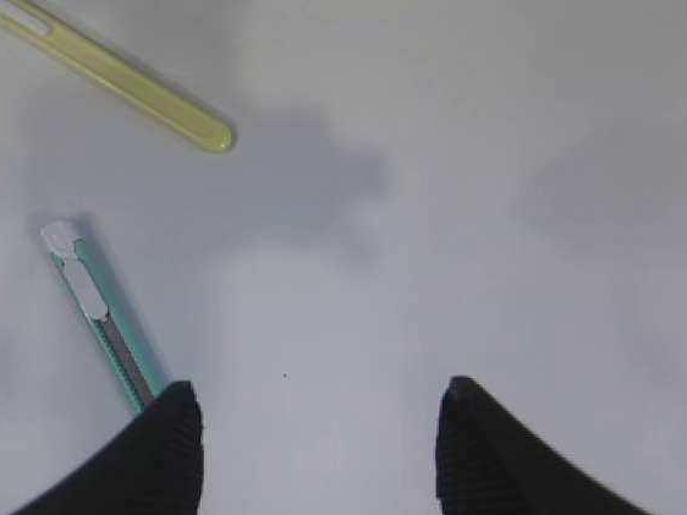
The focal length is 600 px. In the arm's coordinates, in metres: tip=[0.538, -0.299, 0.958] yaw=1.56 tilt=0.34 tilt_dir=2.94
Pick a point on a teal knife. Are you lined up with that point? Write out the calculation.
Teal knife: pixel (100, 323)
Where the gripper would land: (286, 291)
Offset right in the image ≈ -0.084 m
Offset up in the image ≈ -0.011 m
Image right, in the arm's axes = (cos(yaw), sin(yaw)) = (cos(1.56), sin(1.56)) = (0.011, 1.000)
Image up, in the arm's axes = (-sin(yaw), cos(yaw)) = (-1.000, 0.011)
Move = offset right × image right + offset up × image up = -0.084 × (0.011, 1.000) + (-0.011) × (-1.000, 0.011) = (0.010, -0.084) m
Target = tip + move = (0.538, -0.299) + (0.010, -0.084) = (0.548, -0.383) m
Distance to move = √(0.010² + (-0.084)²) = 0.085 m
Lined up (within 0.02 m)? 0.085 ≥ 0.02, so no
